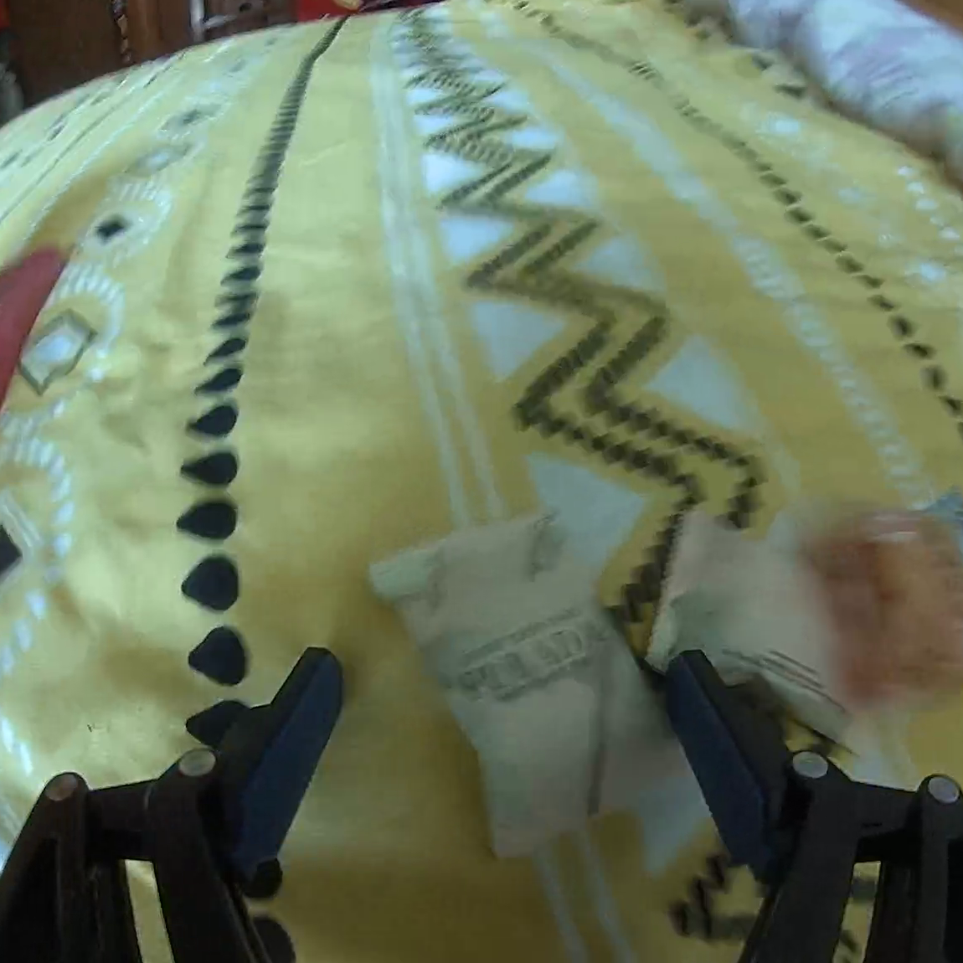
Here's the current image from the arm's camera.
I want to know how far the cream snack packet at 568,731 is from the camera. 0.103 m
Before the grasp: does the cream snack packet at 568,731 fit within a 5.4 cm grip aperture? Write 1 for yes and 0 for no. 1
